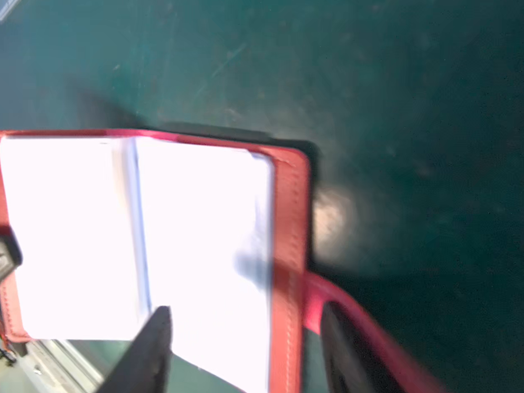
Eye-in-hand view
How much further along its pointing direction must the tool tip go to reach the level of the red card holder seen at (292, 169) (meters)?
0.020
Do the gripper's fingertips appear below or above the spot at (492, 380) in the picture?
above
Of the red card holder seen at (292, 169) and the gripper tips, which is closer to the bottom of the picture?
the gripper tips
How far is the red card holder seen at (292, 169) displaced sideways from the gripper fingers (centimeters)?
1.7 to the right
